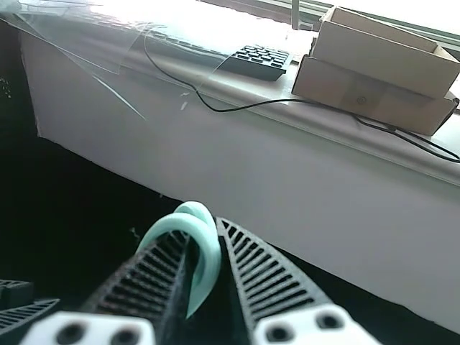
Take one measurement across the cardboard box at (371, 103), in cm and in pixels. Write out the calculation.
Physical span: about 4.6 cm
Edges: (368, 117), (378, 80)
Apparent span = sqrt((378 - 368)^2 + (117 - 80)^2) = 38 px
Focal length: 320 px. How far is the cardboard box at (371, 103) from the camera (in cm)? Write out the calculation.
Distance = focal length * physical span / apparent span = 320 * 4.6 / 38 = 38.7 cm
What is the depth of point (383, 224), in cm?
44.9
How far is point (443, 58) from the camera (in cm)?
34.6
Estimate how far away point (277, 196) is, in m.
0.510
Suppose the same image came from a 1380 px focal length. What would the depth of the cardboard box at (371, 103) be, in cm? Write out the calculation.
Distance = focal length * physical span / apparent span = 1380 * 4.6 / 38 = 167.1 cm
